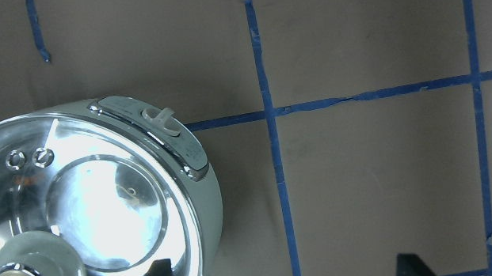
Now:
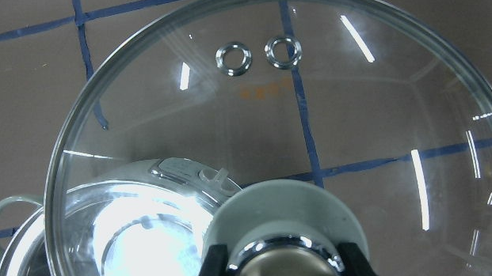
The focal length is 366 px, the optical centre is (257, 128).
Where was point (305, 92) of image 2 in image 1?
[259, 28]
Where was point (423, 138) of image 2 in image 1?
[376, 77]
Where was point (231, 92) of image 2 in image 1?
[181, 26]
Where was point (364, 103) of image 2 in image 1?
[318, 41]
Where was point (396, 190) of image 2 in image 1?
[347, 130]
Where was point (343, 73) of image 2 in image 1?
[298, 7]
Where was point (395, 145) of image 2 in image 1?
[349, 85]
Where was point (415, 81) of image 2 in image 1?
[371, 18]
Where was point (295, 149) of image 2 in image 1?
[247, 87]
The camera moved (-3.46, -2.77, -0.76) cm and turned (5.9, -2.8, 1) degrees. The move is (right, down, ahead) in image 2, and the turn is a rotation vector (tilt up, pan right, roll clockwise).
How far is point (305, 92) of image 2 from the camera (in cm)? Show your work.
Same point in image 1: (259, 28)
Lens distortion: small
Corrected for the turn = (259, 28) rotated by (-5.9, 2.8, -1) degrees = (275, 67)
Disparity in x = 275 - 305 = -30 px
Pixels from centre = 275 - 257 = 18 px
Depth = (focal length × move right - pixels from centre × move ahead) / disparity = (366 × (-3.46) - 18 × (-0.76)) / (-30) = (-1266.36 - (-13.68)) / (-30) = -1252.68 / (-30) = 41.8 cm
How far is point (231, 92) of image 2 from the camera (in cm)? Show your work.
Same point in image 1: (181, 26)
Lens distortion: small
Corrected for the turn = (181, 26) rotated by (-5.9, 2.8, -1) degrees = (200, 67)
Disparity in x = 200 - 231 = -31 px
Pixels from centre = 200 - 257 = -57 px
Depth = (focal length × move right - pixels from centre × move ahead) / disparity = (366 × (-3.46) - (-57) × (-0.76)) / (-31) = (-1266.36 - 43.32) / (-31) = -1309.68 / (-31) = 42.2 cm
